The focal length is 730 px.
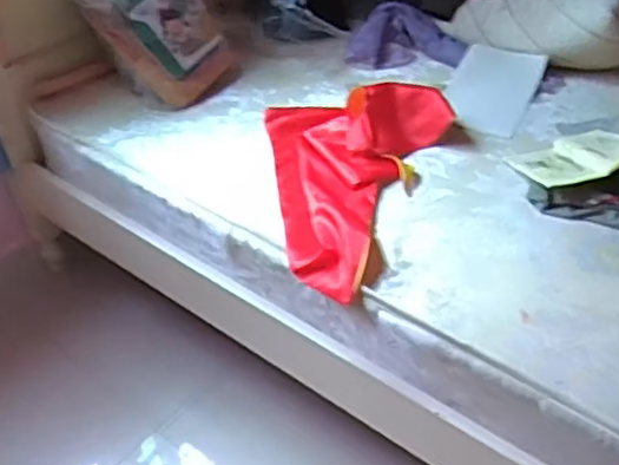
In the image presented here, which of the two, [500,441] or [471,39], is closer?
[500,441]

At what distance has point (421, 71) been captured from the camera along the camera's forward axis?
1684mm

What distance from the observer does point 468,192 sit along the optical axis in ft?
4.484

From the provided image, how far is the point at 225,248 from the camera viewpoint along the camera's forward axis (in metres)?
1.361

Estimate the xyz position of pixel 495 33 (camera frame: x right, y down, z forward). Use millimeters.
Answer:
(431, -460, 1661)

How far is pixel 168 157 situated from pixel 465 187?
59.3 cm

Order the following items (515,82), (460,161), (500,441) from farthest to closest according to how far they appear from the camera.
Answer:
(515,82) > (460,161) > (500,441)

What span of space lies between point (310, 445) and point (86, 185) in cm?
72.4

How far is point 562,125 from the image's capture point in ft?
4.865

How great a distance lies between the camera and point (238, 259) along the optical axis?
1.367 meters

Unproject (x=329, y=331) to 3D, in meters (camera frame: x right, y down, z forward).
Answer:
(0.036, 0.174, 1.309)

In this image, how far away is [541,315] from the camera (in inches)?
44.94

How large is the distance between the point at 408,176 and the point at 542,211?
0.856 ft

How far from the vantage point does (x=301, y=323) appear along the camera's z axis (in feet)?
4.455

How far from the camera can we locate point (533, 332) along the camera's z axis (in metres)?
1.123

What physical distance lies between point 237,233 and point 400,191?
12.33 inches

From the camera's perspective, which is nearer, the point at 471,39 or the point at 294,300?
the point at 294,300

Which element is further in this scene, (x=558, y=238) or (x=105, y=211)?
(x=105, y=211)

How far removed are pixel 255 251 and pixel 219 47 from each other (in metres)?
0.590

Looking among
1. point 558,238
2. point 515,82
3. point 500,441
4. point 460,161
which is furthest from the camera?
point 515,82

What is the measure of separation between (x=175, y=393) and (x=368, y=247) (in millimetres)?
703

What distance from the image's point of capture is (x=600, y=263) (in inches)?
48.53

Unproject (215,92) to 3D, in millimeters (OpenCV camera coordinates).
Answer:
(-213, -317, 1670)
